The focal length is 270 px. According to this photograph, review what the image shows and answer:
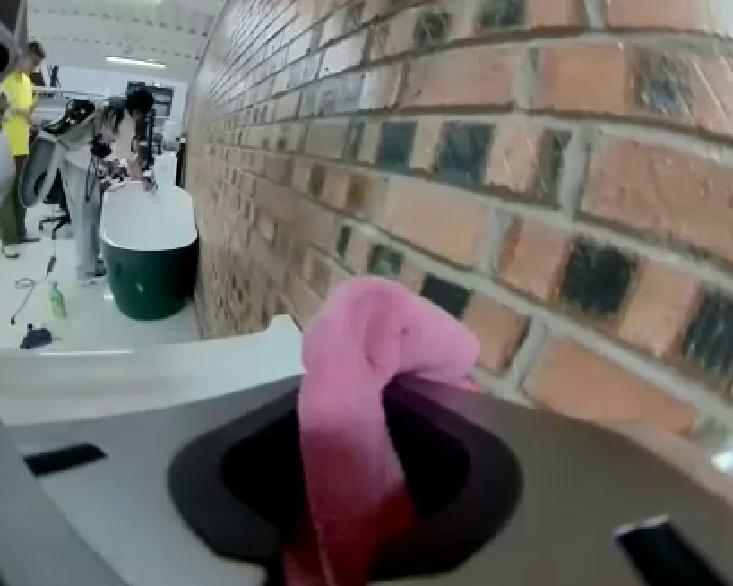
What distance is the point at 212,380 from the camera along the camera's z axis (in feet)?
1.141

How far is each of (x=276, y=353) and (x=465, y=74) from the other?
1.395ft

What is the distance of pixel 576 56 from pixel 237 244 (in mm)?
800

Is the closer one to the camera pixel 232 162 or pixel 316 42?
pixel 316 42

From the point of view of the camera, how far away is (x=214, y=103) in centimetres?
112.3

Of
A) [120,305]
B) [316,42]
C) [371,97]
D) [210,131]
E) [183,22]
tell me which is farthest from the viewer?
[183,22]

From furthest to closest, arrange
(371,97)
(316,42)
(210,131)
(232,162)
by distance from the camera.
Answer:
1. (210,131)
2. (232,162)
3. (316,42)
4. (371,97)

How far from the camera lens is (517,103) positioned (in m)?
0.145

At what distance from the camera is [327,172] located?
333mm

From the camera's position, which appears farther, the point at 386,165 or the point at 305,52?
the point at 305,52

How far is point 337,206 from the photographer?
1.057 ft

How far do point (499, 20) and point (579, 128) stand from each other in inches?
4.41

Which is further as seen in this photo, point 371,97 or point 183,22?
point 183,22

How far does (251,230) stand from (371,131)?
44.9 cm

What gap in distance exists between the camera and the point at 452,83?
6.97 inches

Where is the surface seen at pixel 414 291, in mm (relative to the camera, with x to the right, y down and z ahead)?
(44, -1, 246)

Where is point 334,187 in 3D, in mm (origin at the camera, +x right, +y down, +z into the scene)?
(-41, -134, 323)

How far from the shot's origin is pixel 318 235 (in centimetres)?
36.5

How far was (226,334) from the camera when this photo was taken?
0.929 metres

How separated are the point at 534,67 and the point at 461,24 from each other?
86 millimetres

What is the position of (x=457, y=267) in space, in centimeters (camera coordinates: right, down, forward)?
(7.2, -1.8, 20.9)

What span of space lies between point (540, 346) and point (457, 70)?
221mm

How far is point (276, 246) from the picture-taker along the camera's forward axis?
0.484 meters
